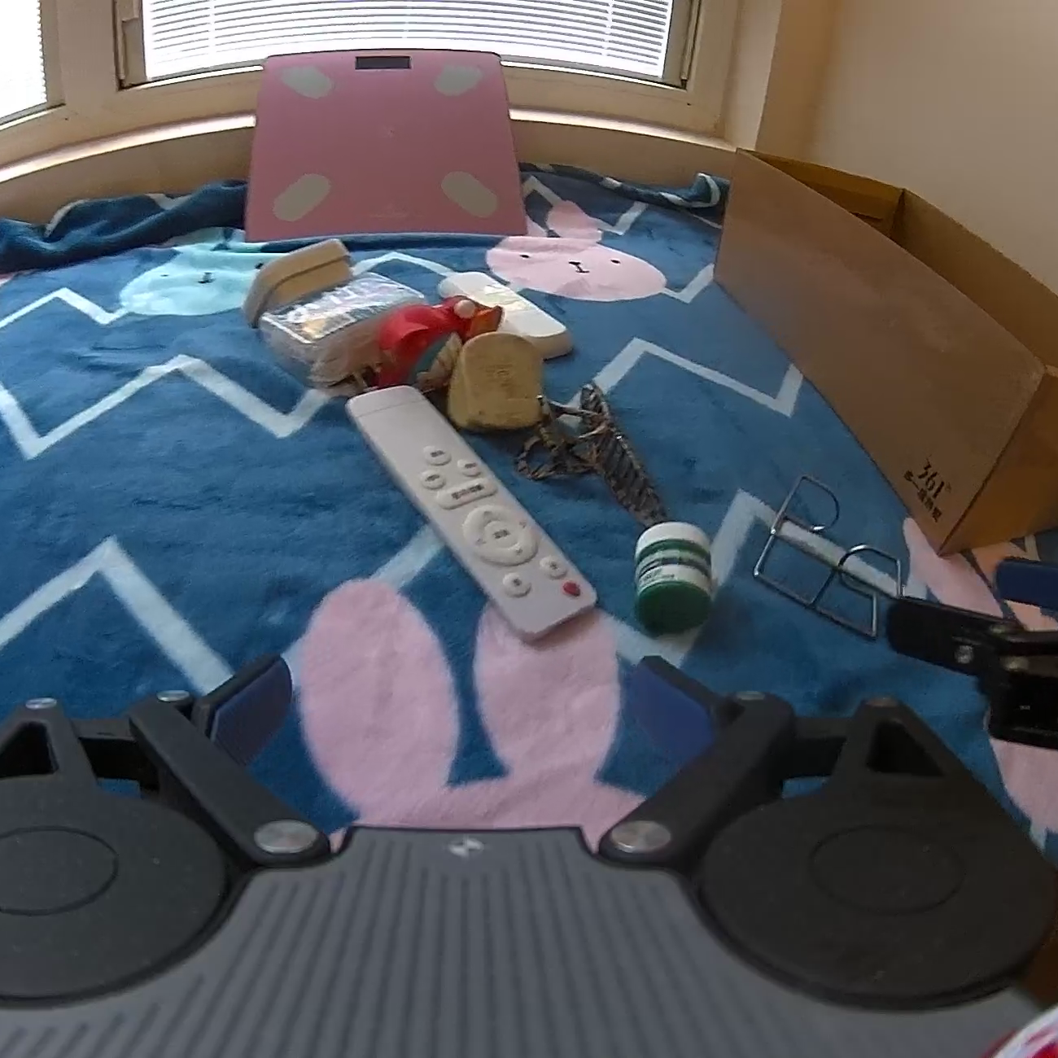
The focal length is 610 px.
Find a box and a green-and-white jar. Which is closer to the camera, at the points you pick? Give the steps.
Box: at (863, 273), depth ≈ 29.6 cm
Green-and-white jar: at (674, 553), depth ≈ 22.1 cm
Comparison: 22.1 < 29.6
Closer to the camera: green-and-white jar
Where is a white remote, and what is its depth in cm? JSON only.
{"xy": [533, 585], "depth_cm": 23.1}
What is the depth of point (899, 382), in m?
0.284
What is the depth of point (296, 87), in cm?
48.9
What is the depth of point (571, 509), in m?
0.271
